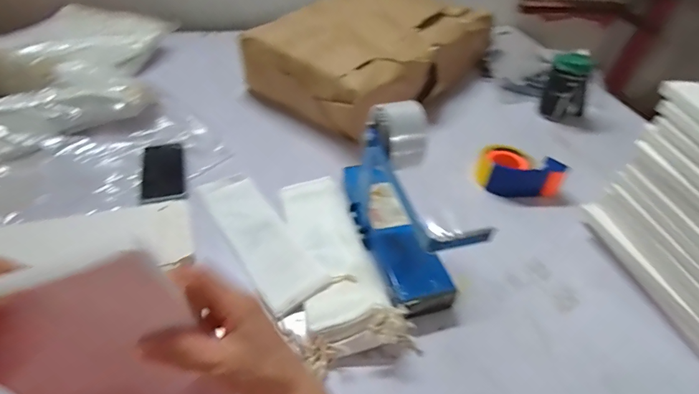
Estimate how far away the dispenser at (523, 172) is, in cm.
76.0
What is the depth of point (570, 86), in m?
0.903
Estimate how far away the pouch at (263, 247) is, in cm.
64.5
